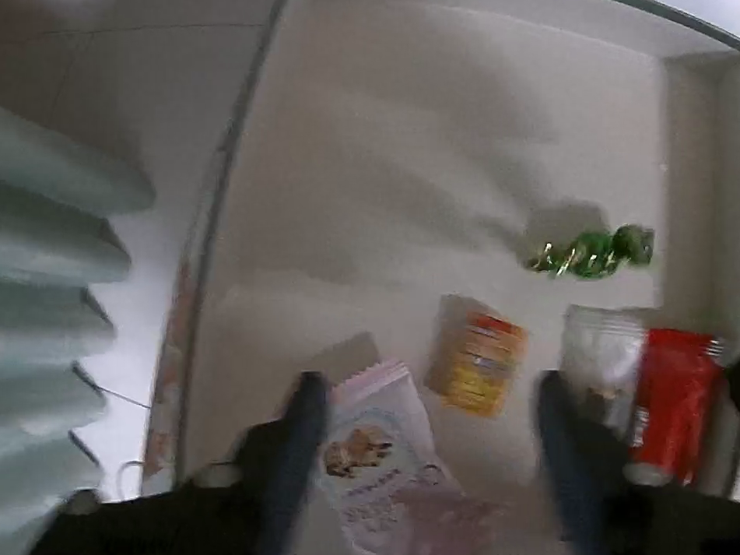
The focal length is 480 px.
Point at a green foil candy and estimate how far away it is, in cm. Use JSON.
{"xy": [594, 251], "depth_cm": 17.4}
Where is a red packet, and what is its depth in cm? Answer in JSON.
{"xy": [671, 402], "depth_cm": 16.9}
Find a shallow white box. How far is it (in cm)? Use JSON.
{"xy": [714, 43], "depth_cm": 17.6}
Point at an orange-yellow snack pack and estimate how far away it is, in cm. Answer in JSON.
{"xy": [477, 367], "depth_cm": 18.1}
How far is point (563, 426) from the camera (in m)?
0.096
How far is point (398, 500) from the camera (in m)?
0.155
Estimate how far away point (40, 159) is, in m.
0.489
